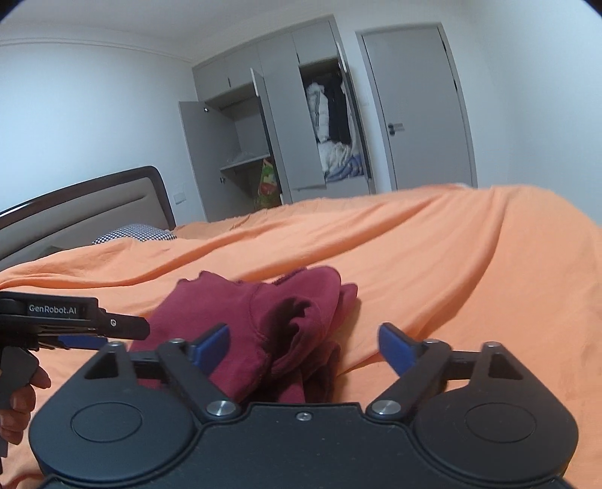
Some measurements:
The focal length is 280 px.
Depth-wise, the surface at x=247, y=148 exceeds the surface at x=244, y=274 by 10.1 feet.
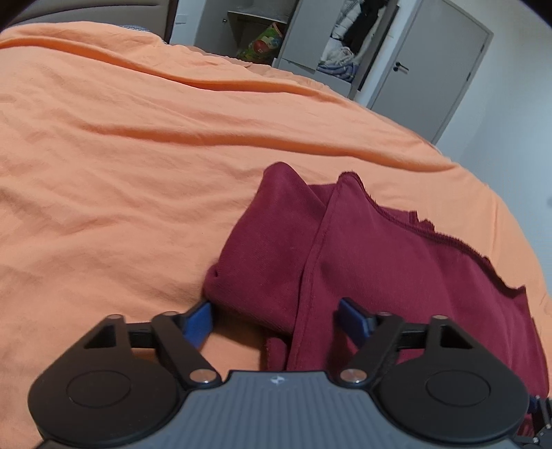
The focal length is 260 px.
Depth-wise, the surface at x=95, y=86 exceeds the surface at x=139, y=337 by 0.5 feet.
